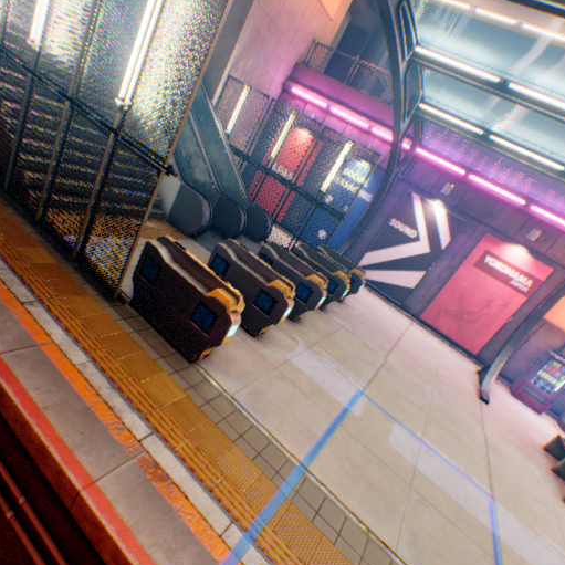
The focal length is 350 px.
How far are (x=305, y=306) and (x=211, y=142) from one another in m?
9.15

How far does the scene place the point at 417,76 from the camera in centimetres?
1035

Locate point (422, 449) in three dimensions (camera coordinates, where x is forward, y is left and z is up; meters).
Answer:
(7.10, -2.79, -3.35)

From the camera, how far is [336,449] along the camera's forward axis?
5.71 m

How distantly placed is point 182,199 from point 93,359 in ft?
22.5

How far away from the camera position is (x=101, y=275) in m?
6.08

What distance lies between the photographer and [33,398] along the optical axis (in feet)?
12.4

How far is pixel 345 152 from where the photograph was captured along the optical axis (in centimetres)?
1291

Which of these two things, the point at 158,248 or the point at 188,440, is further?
the point at 158,248

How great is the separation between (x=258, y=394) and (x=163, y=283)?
2.45 metres

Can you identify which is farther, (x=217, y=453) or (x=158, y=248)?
(x=158, y=248)

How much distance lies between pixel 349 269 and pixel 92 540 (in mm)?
10782

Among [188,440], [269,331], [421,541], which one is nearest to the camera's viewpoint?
[188,440]

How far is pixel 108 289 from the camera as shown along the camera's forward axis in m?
6.02

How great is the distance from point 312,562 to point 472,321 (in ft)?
44.5

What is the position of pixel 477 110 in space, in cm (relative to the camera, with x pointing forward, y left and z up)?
(3350, -1735, 1538)

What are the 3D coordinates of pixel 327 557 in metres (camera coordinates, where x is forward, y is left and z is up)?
(3.99, -0.52, -3.18)

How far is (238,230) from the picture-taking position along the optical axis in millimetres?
12076

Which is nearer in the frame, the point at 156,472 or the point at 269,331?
the point at 156,472

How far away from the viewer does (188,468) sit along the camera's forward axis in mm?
4038

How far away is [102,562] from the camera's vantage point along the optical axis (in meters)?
3.22

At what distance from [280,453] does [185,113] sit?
5.00 metres

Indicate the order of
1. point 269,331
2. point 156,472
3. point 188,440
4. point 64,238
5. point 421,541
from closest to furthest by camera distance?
point 156,472 → point 188,440 → point 421,541 → point 64,238 → point 269,331
